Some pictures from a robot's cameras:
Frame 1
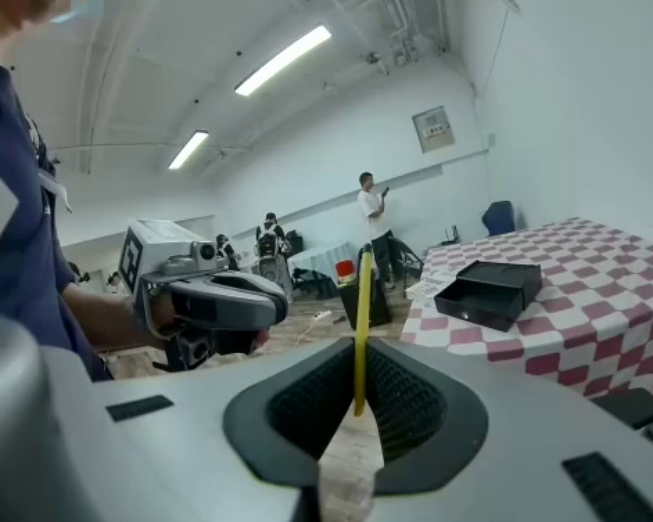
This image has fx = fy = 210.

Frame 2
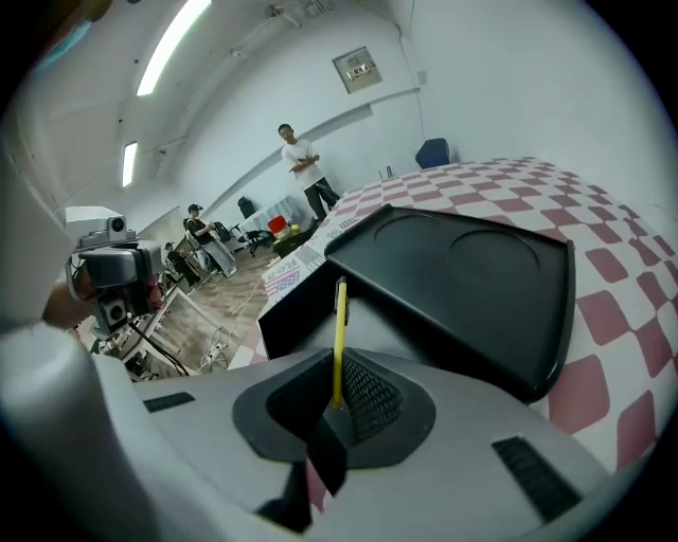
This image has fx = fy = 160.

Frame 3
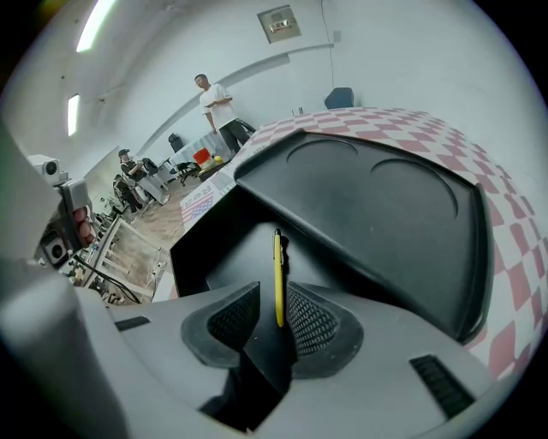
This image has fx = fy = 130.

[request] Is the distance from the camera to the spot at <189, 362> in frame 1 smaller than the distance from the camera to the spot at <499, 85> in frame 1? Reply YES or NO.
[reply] YES
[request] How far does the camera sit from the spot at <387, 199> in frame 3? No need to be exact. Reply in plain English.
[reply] The range from the camera to the spot at <387, 199> in frame 3 is 0.08 m.
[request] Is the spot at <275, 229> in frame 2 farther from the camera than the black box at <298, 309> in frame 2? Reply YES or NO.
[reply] YES
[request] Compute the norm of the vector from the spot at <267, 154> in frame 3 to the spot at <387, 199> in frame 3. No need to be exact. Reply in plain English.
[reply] The distance from the spot at <267, 154> in frame 3 to the spot at <387, 199> in frame 3 is 0.15 m.
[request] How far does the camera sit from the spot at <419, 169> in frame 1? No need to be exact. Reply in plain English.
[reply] The spot at <419, 169> in frame 1 sits 2.61 m from the camera.
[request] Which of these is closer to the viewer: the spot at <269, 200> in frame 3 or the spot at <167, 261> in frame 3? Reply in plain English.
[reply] Comparing the spot at <269, 200> in frame 3 with the spot at <167, 261> in frame 3, the nearer to the camera is the spot at <269, 200> in frame 3.
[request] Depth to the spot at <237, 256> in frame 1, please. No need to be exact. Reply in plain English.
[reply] The camera is separated from the spot at <237, 256> in frame 1 by 4.76 m.
